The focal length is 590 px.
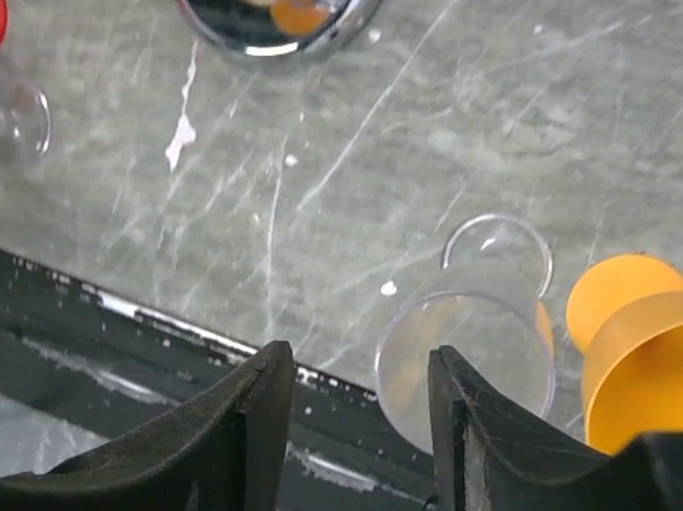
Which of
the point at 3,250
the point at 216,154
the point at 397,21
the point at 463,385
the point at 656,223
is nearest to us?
the point at 463,385

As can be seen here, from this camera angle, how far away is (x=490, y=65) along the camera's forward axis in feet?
1.15

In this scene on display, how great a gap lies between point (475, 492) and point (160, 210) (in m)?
0.39

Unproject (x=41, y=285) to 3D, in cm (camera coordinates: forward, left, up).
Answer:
(47.1, 23.0, -2.4)

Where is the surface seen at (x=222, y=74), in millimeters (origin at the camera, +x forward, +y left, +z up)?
(402, 78, 119)

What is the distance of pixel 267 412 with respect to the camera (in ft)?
0.37

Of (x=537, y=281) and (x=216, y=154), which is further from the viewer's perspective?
(x=216, y=154)

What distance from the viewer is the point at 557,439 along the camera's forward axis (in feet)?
0.27

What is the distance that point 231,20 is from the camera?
0.38 metres

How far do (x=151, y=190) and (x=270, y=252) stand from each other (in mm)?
98

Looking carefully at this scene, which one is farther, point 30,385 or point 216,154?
point 30,385

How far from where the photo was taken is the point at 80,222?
17.85 inches

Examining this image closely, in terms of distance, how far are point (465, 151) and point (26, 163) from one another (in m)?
0.32

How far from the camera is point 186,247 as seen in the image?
43.1 cm

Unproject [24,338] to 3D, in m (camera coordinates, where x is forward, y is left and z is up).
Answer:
(0.480, 0.249, -0.066)

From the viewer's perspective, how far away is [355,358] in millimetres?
405

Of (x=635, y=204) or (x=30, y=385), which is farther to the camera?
(x=30, y=385)

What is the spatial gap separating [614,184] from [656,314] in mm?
143

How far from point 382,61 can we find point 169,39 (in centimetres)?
14.7

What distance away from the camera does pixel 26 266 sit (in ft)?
1.55

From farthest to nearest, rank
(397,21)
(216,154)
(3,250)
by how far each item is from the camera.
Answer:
(3,250), (216,154), (397,21)

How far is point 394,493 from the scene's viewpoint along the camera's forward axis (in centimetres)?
40.8

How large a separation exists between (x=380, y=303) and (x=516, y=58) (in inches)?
6.84
